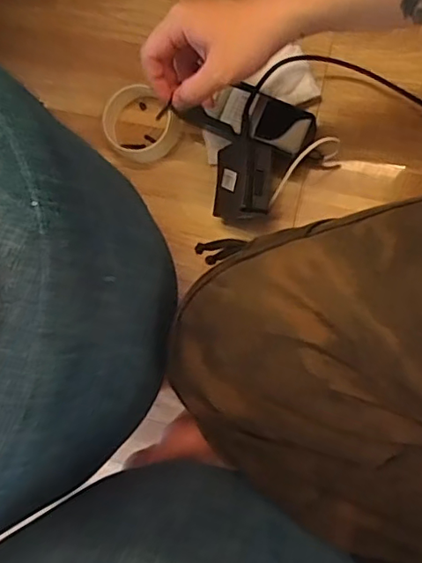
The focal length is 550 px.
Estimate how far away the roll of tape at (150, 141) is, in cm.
64.1
